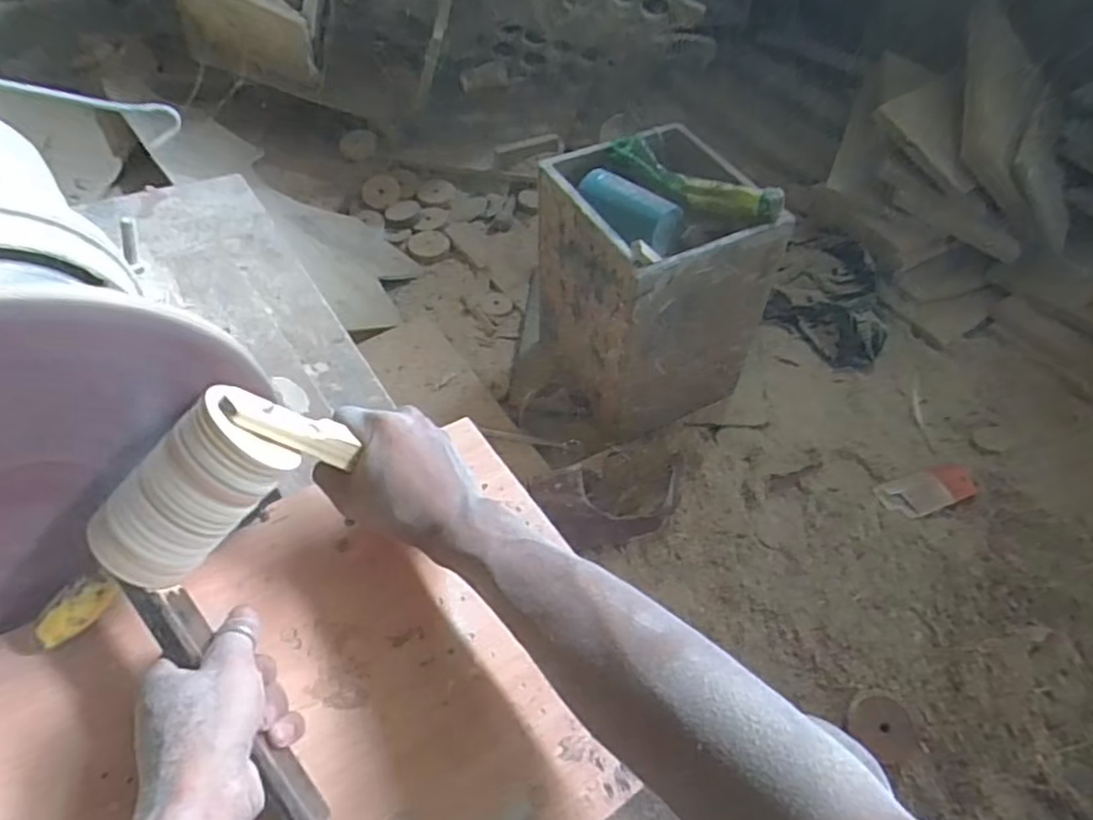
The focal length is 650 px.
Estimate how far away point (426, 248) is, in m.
1.133
